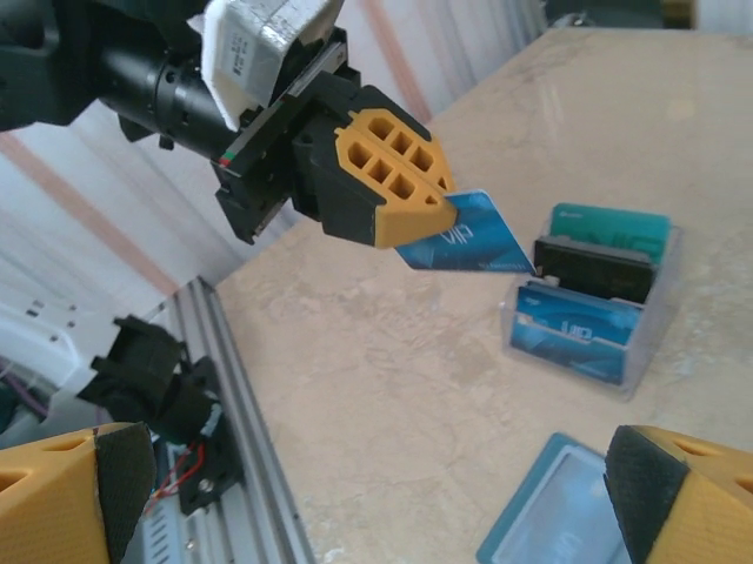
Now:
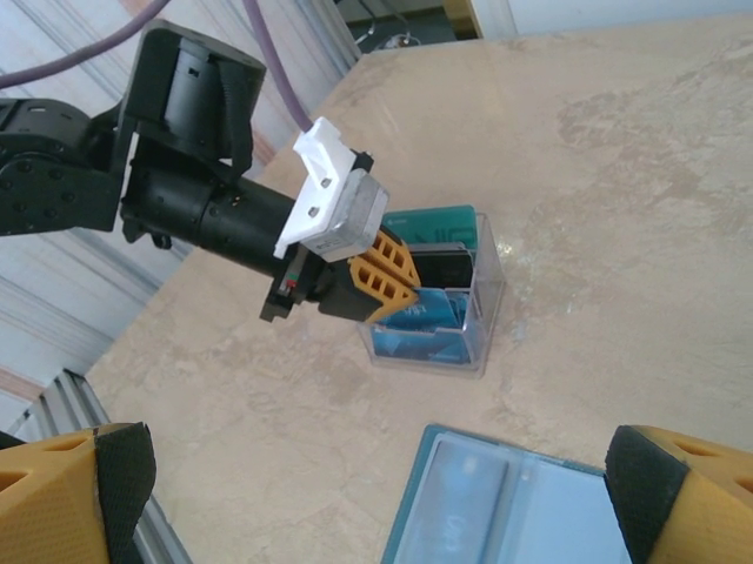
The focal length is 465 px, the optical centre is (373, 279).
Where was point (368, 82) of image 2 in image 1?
[550, 60]
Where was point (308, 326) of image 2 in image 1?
[441, 296]
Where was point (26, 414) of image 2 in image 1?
[161, 306]
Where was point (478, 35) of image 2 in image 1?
[693, 26]
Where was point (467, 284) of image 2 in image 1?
[640, 300]
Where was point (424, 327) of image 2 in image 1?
[578, 332]
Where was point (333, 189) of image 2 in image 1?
moved
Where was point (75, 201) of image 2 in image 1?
moved
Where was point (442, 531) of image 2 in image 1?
[553, 544]
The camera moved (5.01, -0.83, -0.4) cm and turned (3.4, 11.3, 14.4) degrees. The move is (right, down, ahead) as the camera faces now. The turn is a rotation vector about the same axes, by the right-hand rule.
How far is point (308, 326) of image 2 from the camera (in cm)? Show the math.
Match in image 1: (441, 296)
Lens distortion: small
Corrected for the turn = (441, 296) rotated by (-3.4, -11.3, -14.4) degrees = (355, 317)
Disparity in x = 355 - 308 = 47 px
Pixels from centre = 355 - 373 = -18 px
Depth = (focal length × move right - pixels from centre × move ahead) / disparity = (465 × 5.01 - (-18) × (-0.4)) / 47 = (2329.65 - 7.2) / 47 = 2322.45 / 47 = 49.4 cm
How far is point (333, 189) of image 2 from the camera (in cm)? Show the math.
Match in image 1: it moved, so can't triangulate
Depth ≈ 23.9 cm
